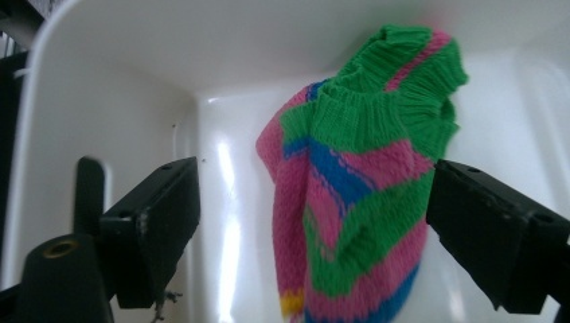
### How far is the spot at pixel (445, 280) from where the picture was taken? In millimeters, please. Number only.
167

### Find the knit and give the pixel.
(350, 195)

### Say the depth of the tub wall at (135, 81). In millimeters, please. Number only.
160

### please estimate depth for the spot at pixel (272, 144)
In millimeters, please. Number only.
169

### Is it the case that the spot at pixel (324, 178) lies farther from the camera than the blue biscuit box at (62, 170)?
No blue biscuit box in this image.

